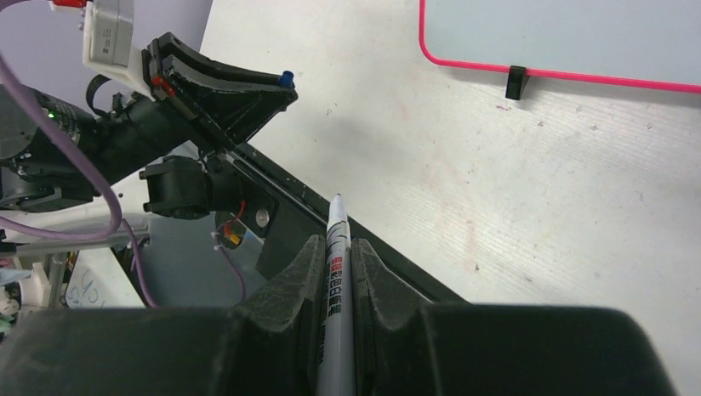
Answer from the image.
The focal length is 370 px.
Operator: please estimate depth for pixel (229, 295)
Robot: In camera coordinates, pixel (229, 295) has a depth of 64.2 centimeters.
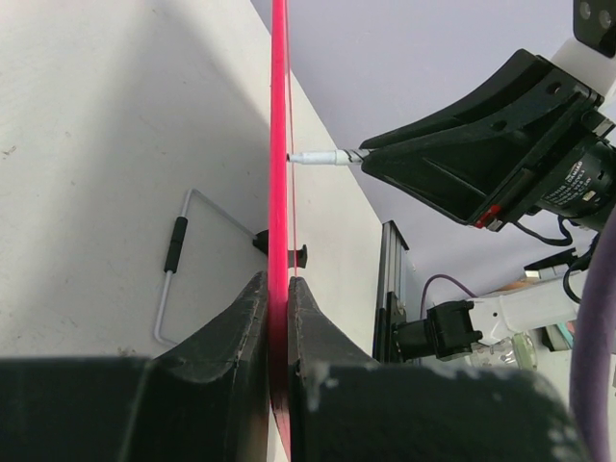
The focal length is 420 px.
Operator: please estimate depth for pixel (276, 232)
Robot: In camera coordinates, pixel (276, 232) has a depth of 13.5 centimeters.
